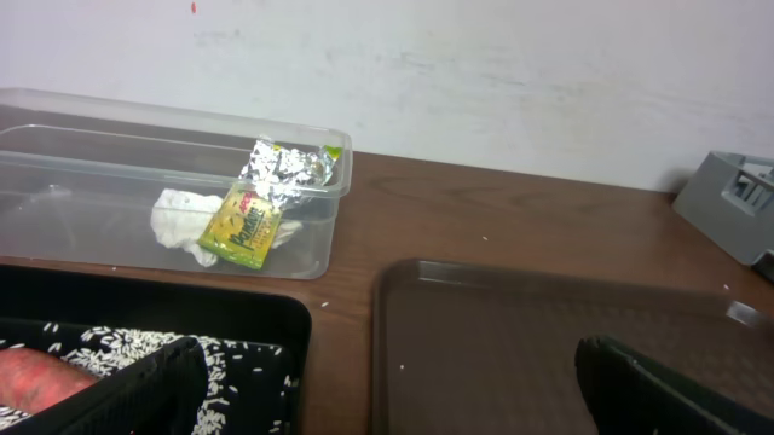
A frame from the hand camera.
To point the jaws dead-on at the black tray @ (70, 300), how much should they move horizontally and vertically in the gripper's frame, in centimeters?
Left: 21.7 cm and down: 9.4 cm
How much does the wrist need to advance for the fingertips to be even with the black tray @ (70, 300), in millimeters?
141 mm
